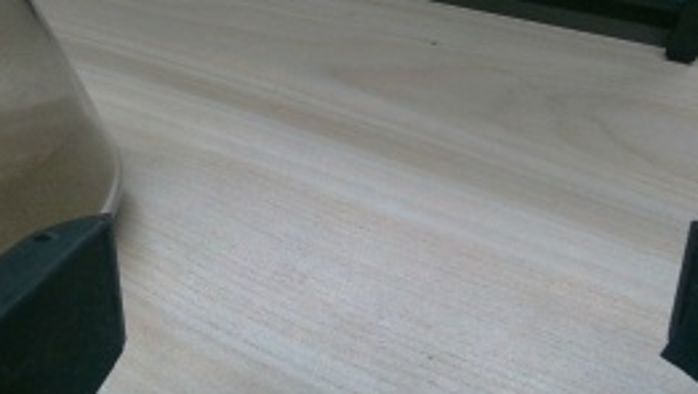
The depth of pixel (217, 331) is 17.6cm.
In this image, the depth of pixel (499, 259) is roughly 19.2cm.
The camera is separated from pixel (534, 326) by 17.4cm.
Pixel (329, 123) has a depth from the camera of 24.3cm.
